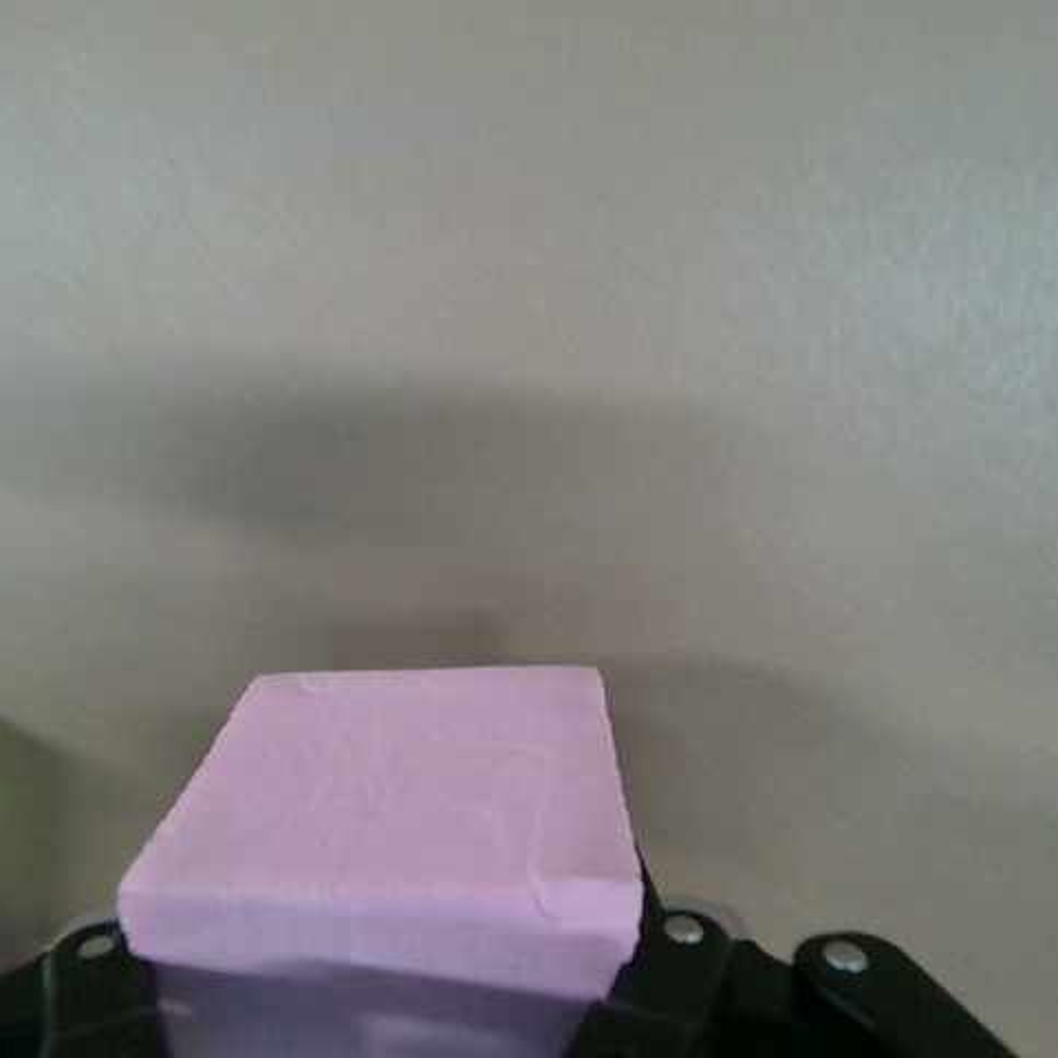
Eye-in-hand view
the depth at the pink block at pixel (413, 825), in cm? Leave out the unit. 11.2
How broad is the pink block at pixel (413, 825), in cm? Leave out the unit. 6.2
